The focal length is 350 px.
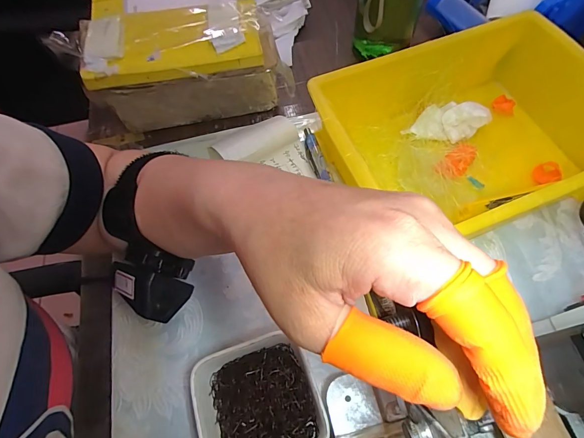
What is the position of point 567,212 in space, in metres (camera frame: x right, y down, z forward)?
(0.254, -0.006, 0.309)

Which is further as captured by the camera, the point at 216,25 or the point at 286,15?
the point at 286,15

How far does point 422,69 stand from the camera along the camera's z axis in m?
0.318

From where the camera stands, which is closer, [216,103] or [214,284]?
[214,284]

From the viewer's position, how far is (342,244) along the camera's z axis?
0.337ft

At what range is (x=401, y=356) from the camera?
0.105 m

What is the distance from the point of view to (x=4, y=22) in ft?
1.974

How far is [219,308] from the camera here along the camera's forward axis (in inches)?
11.34

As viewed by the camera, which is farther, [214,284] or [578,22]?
[578,22]

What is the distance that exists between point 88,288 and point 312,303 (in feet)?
0.880

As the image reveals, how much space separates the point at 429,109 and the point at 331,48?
0.179 metres

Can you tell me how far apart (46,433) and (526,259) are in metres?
0.363

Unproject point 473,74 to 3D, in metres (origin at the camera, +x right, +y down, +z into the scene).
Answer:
(0.190, -0.150, 0.357)

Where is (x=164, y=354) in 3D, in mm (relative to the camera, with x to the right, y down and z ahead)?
(-100, 106, 274)

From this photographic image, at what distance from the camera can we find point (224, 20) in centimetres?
32.2

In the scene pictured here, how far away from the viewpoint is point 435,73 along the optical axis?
32.3cm

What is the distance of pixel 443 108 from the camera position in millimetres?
337

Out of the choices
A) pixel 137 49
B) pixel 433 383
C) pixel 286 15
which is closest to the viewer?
pixel 433 383

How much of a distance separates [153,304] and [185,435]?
0.337 feet

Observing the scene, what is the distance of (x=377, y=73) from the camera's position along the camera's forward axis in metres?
0.311

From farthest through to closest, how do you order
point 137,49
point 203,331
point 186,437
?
point 137,49
point 203,331
point 186,437

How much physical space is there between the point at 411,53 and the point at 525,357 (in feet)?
0.959

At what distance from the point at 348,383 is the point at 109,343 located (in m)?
0.192
